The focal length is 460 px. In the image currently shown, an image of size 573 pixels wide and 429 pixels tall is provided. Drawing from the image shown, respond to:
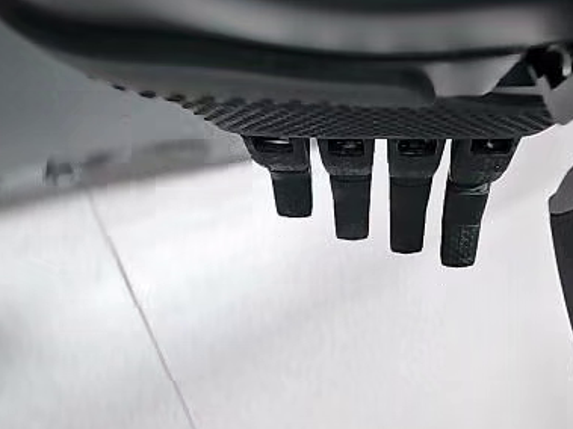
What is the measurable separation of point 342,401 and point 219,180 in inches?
14.67

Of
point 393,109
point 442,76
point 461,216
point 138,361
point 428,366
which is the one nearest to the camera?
point 442,76

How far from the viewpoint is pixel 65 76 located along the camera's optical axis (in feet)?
1.07

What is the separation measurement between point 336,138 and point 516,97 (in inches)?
1.54

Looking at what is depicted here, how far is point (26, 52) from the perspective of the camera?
0.28 metres

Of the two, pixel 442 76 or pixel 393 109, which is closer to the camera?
pixel 442 76

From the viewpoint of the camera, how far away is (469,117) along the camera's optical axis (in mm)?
79

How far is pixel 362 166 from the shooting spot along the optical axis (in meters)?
0.14

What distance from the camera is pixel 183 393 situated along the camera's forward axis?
569 millimetres

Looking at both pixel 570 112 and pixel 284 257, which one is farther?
pixel 284 257

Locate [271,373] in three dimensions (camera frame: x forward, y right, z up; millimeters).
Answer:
(630, -21, -221)

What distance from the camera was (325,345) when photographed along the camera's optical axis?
0.68 m

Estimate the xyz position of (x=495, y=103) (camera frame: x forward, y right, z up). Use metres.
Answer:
(0.073, 0.034, 0.018)

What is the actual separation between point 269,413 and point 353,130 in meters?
0.59

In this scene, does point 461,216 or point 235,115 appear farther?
point 461,216

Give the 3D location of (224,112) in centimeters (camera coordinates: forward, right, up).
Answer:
(9.4, -1.1, 1.9)

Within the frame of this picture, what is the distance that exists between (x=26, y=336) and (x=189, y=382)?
0.18m

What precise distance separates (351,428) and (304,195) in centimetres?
61.6

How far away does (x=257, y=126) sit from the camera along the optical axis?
0.10 m

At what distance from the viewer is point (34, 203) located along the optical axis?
1.762ft

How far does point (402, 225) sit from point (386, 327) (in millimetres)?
641

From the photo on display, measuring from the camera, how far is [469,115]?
0.258 ft

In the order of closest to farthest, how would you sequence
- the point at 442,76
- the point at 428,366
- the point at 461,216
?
the point at 442,76, the point at 461,216, the point at 428,366
